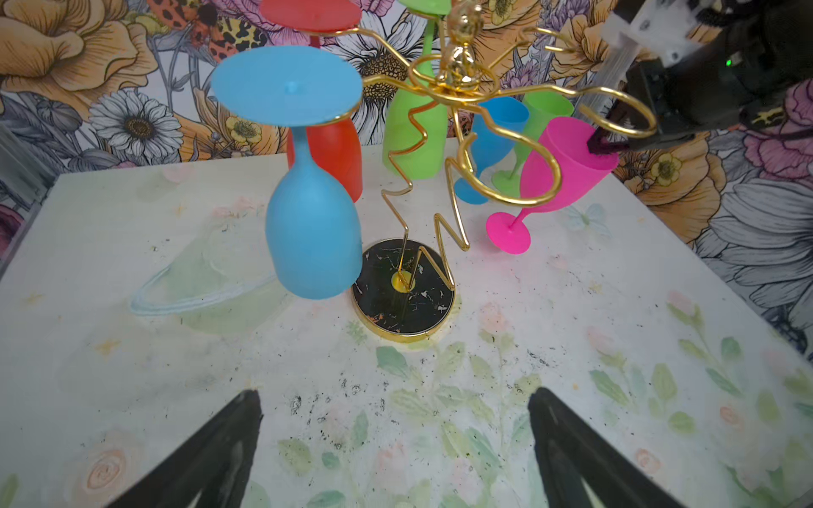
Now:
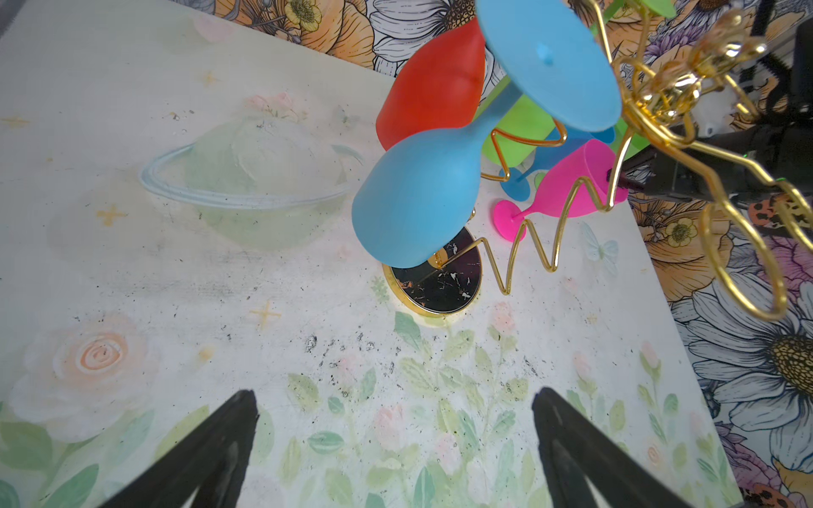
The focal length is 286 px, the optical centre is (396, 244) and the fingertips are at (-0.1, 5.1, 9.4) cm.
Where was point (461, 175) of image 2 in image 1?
[319, 200]
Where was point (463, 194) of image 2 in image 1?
[331, 213]
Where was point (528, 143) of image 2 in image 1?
[412, 149]
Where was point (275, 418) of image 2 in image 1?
[269, 490]
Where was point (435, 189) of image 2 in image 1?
[307, 221]
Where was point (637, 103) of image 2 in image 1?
[437, 84]
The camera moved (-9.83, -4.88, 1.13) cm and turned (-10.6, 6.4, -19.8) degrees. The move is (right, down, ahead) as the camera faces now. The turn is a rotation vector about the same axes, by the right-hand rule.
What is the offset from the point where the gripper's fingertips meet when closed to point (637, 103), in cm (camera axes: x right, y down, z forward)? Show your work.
Same point in image 1: (437, 84)
Lens distortion: small
With the camera's turn undone = (437, 84) rotated by (10.6, -6.4, 19.8) degrees = (475, 33)
Disparity in x = 475 - 637 = -162 px
Pixels from centre = 475 - 396 = 79 px
Depth = (focal length * move right - pixels from centre * move ahead) / disparity = (286 * (-9.83) - 79 * 1.13) / (-162) = (-2811.38 - 89.27) / (-162) = -2900.65 / (-162) = 17.9 cm
Right of the camera ~ 15.2 cm
Down from the camera ~ -8.3 cm
Offset = (right, down, depth) - fingertips = (15.2, -8.3, 17.9) - (-0.1, 5.1, 9.4) = (15.3, -13.4, 8.5) cm
Between the fingers? no
